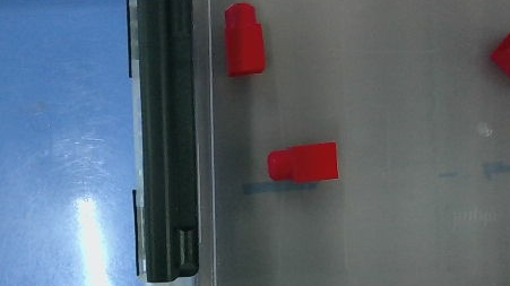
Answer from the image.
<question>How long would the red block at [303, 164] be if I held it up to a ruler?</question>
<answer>It's about 0.06m long.</answer>
